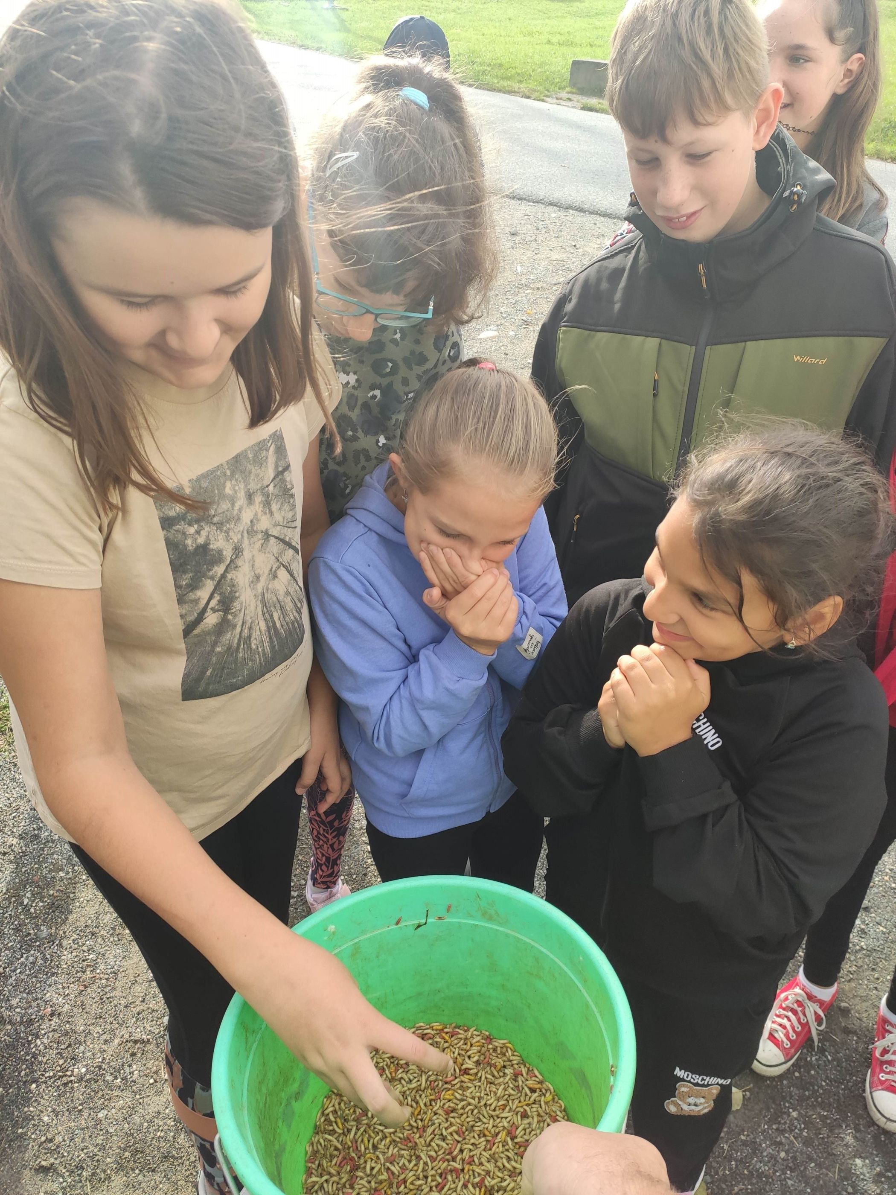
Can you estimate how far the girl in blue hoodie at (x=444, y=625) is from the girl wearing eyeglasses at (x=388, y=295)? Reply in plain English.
Straight line: 0.44 metres.

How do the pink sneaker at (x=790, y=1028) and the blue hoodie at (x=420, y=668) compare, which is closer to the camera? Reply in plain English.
That's the blue hoodie.

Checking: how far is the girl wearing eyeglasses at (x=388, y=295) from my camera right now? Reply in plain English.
Its depth is about 1.58 metres.

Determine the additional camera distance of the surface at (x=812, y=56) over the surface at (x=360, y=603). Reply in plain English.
Roughly 0.46 metres farther from the camera.

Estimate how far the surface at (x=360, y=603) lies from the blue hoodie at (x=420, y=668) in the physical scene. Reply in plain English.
It's about 0.11 metres.

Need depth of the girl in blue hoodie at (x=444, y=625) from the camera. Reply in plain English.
The depth is 1.57 metres.

